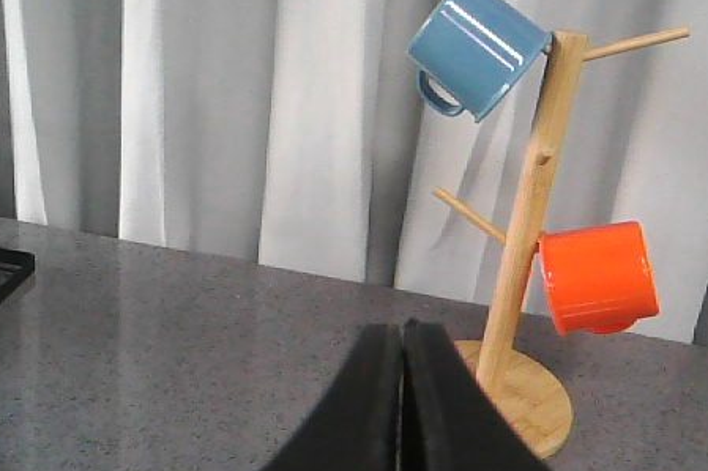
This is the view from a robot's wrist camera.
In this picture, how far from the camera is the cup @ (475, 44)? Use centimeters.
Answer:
I'd estimate 47.0 cm.
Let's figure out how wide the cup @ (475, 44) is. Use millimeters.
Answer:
I'd put it at 65 mm.
